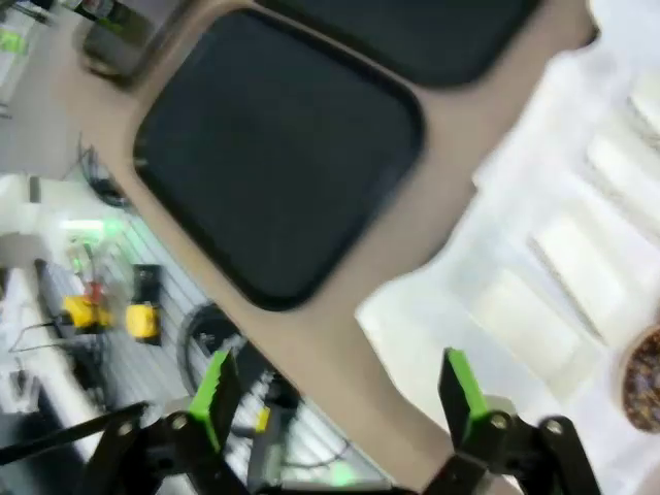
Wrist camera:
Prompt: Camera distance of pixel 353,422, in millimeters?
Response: Depth: 350 mm.

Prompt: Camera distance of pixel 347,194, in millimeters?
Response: Depth: 355 mm.

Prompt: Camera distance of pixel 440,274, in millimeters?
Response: Depth: 291 mm.

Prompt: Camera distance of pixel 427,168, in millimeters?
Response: Depth: 329 mm.

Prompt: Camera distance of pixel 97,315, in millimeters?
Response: Depth: 671 mm.

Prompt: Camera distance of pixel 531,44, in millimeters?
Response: Depth: 290 mm.

